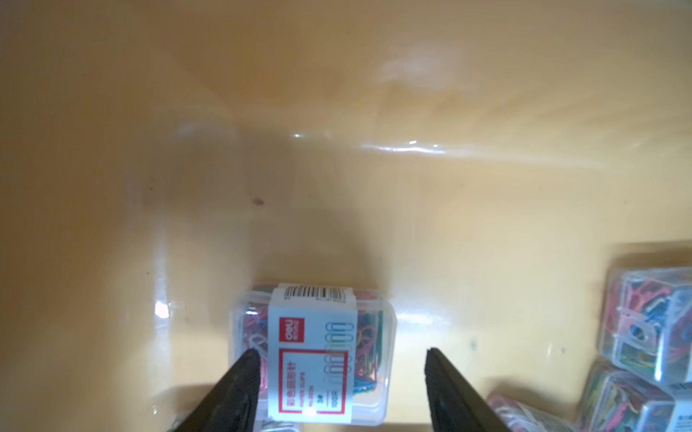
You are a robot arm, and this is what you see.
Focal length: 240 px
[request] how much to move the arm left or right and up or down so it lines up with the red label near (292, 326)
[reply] To point right at the red label near (292, 326), I need to shift 0.02 m to the left and 0.01 m up.
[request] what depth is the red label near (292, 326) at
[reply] The red label near (292, 326) is at a depth of 0.10 m.
